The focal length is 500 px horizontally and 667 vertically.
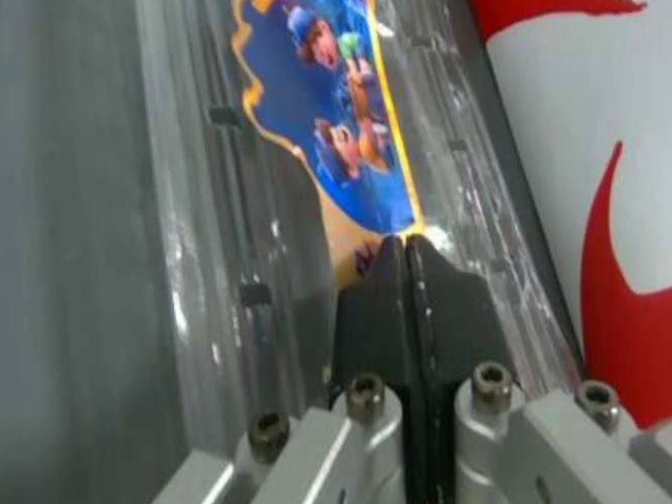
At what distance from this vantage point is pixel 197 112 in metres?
0.143

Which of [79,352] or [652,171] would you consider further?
[652,171]

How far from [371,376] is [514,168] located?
0.205 m

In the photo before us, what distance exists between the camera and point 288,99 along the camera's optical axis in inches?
5.97

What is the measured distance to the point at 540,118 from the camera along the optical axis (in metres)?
0.266

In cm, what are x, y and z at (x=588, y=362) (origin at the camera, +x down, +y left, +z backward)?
(4.0, -12.2, -23.6)

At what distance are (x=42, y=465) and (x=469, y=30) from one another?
0.932 ft

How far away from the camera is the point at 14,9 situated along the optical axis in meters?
0.118

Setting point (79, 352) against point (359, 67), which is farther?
point (359, 67)

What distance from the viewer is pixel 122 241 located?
11.4 centimetres

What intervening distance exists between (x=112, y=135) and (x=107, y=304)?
34mm

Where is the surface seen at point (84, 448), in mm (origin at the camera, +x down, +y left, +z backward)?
(28, 47, -95)

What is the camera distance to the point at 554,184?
0.256 meters

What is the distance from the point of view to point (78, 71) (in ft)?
0.402

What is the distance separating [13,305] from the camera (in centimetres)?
9.6

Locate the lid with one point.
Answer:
(323,112)

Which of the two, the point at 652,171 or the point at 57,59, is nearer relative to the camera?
the point at 57,59

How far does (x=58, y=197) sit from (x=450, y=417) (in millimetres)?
90
